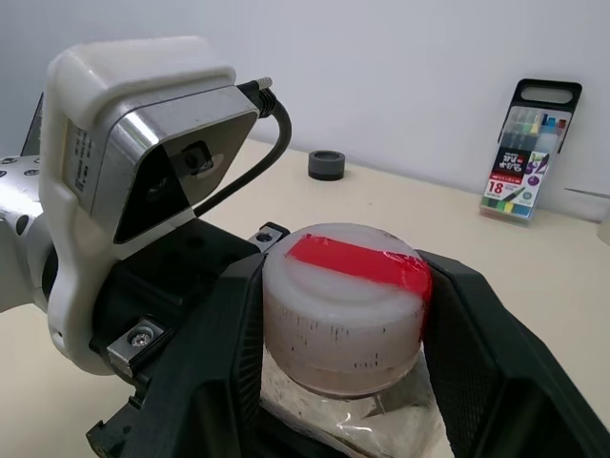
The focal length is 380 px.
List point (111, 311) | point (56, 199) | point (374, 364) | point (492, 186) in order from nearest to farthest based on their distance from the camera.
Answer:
point (374, 364) < point (56, 199) < point (111, 311) < point (492, 186)

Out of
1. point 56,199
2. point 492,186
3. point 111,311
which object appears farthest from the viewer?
point 492,186

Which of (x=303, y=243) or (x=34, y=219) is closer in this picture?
(x=303, y=243)

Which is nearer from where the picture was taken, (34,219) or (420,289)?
(420,289)

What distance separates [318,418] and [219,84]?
9.1 centimetres

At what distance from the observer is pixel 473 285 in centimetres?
7.6

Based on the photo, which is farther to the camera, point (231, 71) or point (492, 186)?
point (492, 186)

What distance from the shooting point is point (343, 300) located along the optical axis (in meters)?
0.08

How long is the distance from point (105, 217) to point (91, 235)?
0.047ft

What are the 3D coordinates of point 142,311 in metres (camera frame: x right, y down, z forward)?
(-0.049, 0.025, 0.117)

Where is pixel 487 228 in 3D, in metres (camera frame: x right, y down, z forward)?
(0.246, -0.003, 0.489)

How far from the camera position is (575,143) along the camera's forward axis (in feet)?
1.61

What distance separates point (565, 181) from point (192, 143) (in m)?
0.57

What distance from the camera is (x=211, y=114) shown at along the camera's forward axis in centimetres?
9.3

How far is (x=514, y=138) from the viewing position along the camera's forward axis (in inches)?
19.50

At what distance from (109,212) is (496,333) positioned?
0.09 m

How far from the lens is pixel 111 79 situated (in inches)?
3.19

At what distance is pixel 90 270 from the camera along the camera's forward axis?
115 millimetres

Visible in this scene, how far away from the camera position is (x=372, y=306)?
76 millimetres

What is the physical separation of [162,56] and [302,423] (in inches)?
3.90

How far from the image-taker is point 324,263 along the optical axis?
8.6 cm

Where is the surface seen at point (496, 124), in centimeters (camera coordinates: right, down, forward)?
(28.6, -15.4, 54.1)
